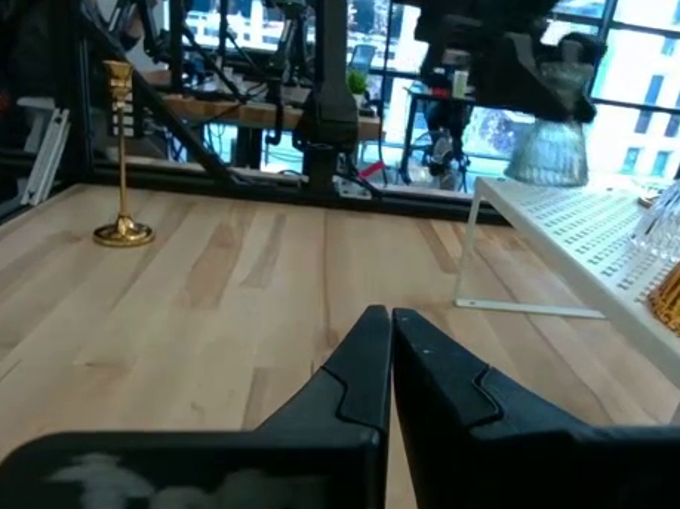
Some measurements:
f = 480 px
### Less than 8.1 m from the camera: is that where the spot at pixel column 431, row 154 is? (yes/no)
yes

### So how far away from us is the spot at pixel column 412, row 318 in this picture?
around 0.098 m

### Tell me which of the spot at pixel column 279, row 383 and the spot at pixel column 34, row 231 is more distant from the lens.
the spot at pixel column 34, row 231

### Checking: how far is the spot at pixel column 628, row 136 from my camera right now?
around 4.061 m

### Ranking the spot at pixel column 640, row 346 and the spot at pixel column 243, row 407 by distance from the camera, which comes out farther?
the spot at pixel column 243, row 407

